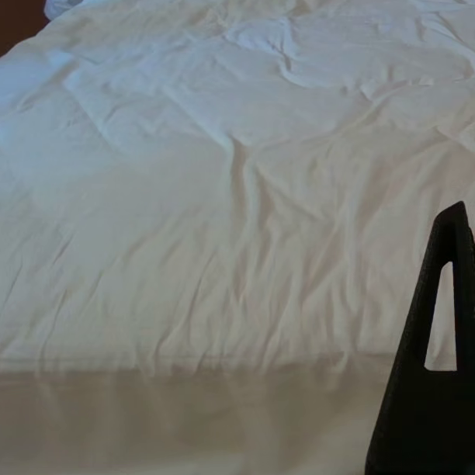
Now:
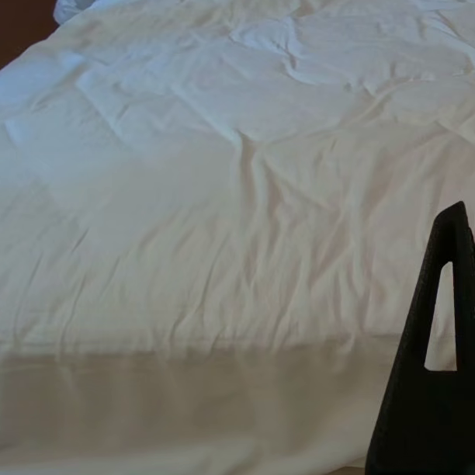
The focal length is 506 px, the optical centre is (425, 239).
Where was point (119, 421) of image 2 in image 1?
[103, 439]
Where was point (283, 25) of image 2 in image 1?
[279, 25]
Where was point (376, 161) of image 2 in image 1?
[372, 170]
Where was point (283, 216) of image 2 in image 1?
[275, 227]
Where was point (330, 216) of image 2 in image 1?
[323, 228]
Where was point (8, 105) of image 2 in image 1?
out of view
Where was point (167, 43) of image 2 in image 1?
[159, 42]
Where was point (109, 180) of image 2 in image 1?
[94, 186]
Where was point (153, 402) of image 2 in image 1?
[137, 420]
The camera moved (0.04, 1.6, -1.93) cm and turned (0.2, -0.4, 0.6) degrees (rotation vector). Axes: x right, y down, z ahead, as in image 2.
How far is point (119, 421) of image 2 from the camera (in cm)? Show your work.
Match in image 1: (103, 439)
Lens distortion: too large to triangulate
Depth by eye ≈ 53.4 cm
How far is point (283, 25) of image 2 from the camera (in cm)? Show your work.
Match in image 1: (279, 25)
Lens distortion: small
Without the rotation = (279, 25) rotated by (-0.2, 0.4, -0.6) degrees = (281, 29)
Disparity in y = 29 - 25 = 4 px, too small to triangulate
Depth by eye ≈ 94.2 cm
